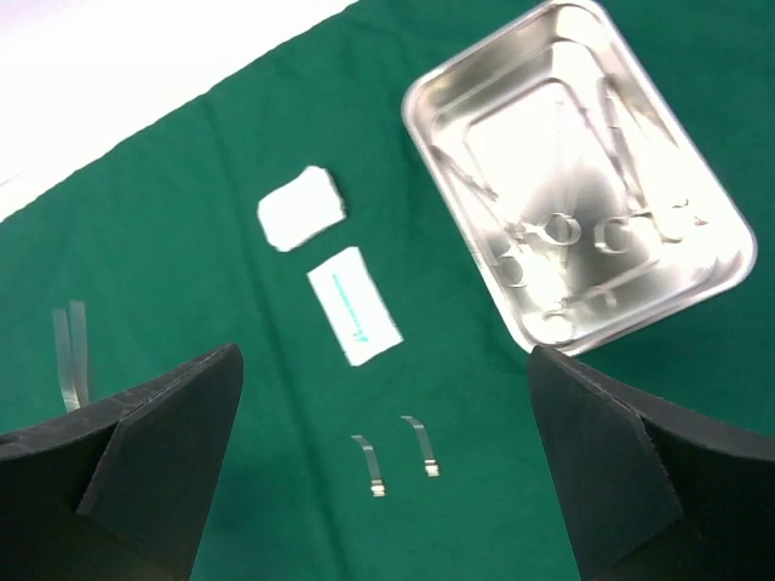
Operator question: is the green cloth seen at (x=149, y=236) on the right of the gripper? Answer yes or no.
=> No.
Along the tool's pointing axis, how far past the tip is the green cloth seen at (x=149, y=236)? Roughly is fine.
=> 11 in.
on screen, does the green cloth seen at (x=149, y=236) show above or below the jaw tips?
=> Above.
